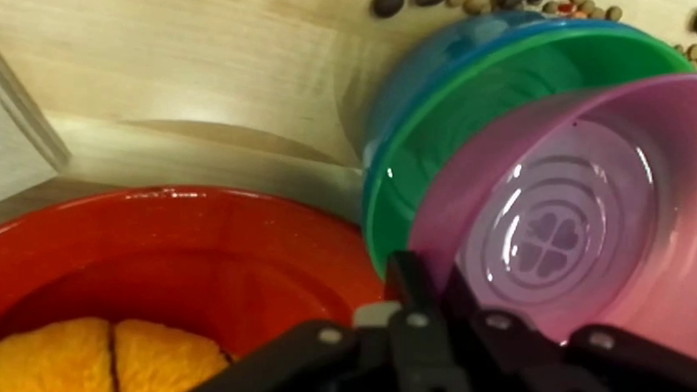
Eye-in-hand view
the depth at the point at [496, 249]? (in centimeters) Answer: Estimated at 18.6 centimeters.
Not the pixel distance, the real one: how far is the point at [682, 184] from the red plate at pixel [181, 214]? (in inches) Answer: My estimate is 6.3 inches.
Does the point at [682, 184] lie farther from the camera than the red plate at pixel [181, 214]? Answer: Nope.
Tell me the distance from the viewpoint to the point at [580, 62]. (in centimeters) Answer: It's roughly 20.6 centimeters from the lens.
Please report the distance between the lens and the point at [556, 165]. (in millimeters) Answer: Looks like 178 millimeters.
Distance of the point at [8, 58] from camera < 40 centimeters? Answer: Yep.
